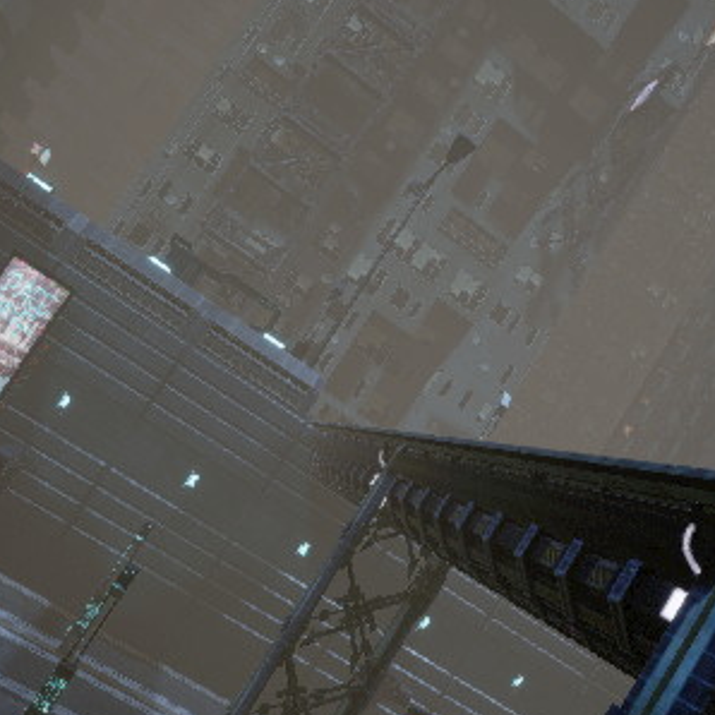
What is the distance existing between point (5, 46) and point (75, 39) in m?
6.86

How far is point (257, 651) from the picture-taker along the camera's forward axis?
32044 mm

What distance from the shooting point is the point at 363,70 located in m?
48.2

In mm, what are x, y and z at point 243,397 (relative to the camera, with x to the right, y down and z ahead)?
(-4836, 1887, 32690)

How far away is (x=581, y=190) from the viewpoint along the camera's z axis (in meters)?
52.3

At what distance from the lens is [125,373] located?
1251 inches

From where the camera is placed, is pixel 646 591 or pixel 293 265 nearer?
pixel 646 591

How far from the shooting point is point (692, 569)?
7974 millimetres

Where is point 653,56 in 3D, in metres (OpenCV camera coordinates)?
(19.00, -18.83, 51.66)

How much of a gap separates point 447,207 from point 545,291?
27.9 feet

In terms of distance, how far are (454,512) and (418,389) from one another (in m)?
38.0

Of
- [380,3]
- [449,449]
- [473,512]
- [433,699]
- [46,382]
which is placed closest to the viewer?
[473,512]

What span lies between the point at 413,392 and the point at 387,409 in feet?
7.12

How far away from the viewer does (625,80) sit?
175 ft

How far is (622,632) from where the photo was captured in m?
8.42

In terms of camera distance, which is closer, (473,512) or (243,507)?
(473,512)

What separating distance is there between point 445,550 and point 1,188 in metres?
25.4

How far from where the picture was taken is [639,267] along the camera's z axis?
7995cm

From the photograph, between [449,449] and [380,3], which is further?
[380,3]

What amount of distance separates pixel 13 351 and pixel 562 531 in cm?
2643

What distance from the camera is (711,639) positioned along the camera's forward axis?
6977 millimetres

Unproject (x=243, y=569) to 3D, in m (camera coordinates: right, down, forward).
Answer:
(-4.89, 9.29, 32.18)

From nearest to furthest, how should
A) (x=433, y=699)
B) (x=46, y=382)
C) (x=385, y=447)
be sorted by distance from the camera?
(x=385, y=447)
(x=46, y=382)
(x=433, y=699)
